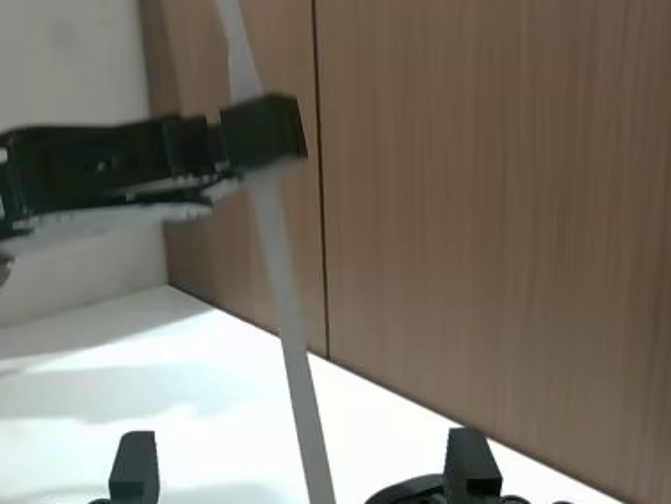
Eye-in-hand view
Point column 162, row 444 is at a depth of 578 mm.
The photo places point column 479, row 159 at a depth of 541 mm.
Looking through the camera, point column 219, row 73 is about 789 mm away.
